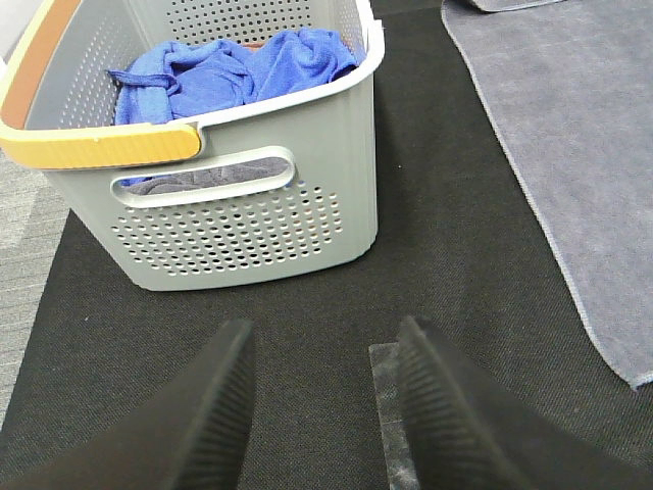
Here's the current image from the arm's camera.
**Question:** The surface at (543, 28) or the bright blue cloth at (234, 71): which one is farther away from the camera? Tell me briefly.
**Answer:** The surface at (543, 28), I'd say.

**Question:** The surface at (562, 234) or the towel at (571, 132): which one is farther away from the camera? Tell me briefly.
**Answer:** The towel at (571, 132), I'd say.

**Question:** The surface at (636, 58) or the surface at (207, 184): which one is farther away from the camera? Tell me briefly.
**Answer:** The surface at (636, 58), I'd say.

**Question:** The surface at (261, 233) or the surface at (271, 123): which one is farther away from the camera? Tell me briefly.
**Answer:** The surface at (261, 233), I'd say.

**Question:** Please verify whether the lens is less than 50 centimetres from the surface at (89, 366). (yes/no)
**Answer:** Yes.

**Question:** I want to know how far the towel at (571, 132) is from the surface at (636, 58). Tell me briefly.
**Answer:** Around 15.6 centimetres, point to point.

